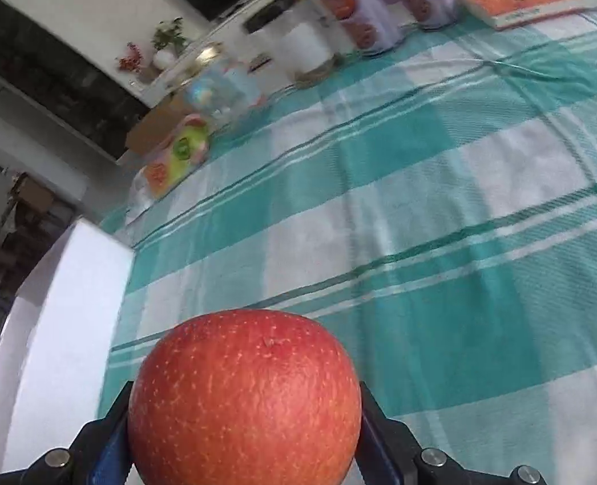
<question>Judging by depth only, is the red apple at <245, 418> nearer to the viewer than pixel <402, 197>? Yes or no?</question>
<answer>Yes.</answer>
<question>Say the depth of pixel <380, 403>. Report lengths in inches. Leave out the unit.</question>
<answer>7.0</answer>
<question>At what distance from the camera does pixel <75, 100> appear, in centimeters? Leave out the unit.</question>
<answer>267.2</answer>
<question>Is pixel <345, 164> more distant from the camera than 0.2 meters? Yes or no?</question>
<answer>Yes.</answer>
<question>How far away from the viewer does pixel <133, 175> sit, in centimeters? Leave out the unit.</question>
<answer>277.9</answer>
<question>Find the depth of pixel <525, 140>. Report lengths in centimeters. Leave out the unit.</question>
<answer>21.3</answer>
